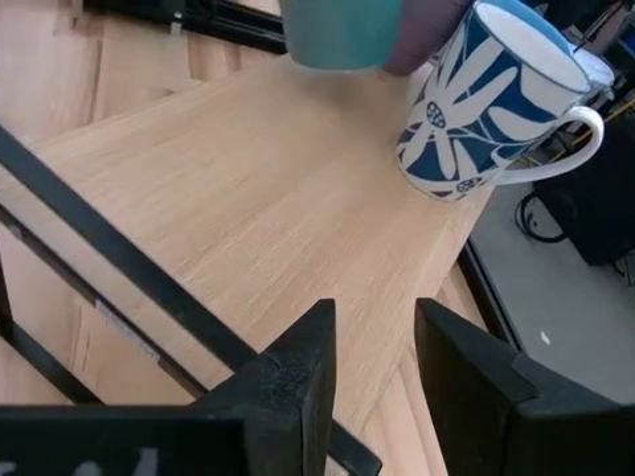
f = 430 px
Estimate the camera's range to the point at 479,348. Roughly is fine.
approx. 7 centimetres
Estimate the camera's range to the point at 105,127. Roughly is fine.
approx. 22 centimetres
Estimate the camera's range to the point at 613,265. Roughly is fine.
approx. 226 centimetres
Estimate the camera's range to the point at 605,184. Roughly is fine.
approx. 201 centimetres
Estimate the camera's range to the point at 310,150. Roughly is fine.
approx. 27 centimetres
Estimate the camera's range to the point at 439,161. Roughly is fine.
approx. 28 centimetres
